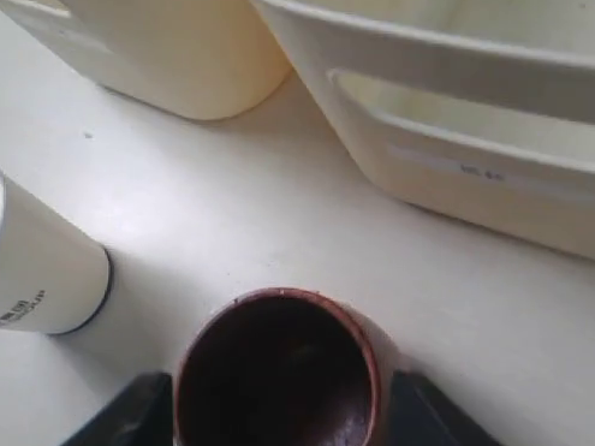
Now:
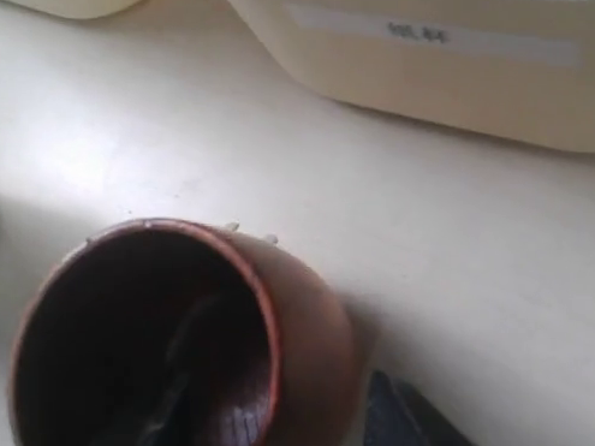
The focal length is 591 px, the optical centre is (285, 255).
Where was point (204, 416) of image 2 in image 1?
[291, 442]
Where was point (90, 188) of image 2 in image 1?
[197, 253]
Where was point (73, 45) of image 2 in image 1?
[190, 138]
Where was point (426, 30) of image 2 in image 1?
[488, 172]
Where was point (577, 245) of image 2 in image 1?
[591, 330]
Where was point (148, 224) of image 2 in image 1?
[282, 291]
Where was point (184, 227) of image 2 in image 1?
[310, 296]
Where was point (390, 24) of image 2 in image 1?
[461, 165]
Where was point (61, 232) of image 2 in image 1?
[169, 285]
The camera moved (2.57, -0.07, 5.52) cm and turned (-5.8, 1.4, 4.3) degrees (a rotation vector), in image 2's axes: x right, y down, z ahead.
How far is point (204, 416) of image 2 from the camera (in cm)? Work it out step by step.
Match in image 1: (291, 442)
Lens distortion: small
With the camera's turn undone = (291, 442) rotated by (5.8, -1.4, -4.3) degrees = (288, 378)
Shift in x = 288 - 204 = 84 px
Pixels from centre = 288 - 285 = 3 px
Depth = (focal length × move right - pixels from centre × move ahead) / shift = (591 × 2.57 - 3 × 5.52) / 84 = (1518.87 - 16.56) / 84 = 1502.31 / 84 = 17.9 cm
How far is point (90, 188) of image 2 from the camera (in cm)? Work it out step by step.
Match in image 1: (197, 253)
Lens distortion: small
With the camera's turn undone = (197, 253) rotated by (5.8, -1.4, -4.3) degrees = (180, 200)
Shift in x = 180 - 90 = 90 px
Pixels from centre = 180 - 285 = -105 px
Depth = (focal length × move right - pixels from centre × move ahead) / shift = (591 × 2.57 - (-105) × 5.52) / 90 = (1518.87 - (-579.6)) / 90 = 2098.47 / 90 = 23.3 cm
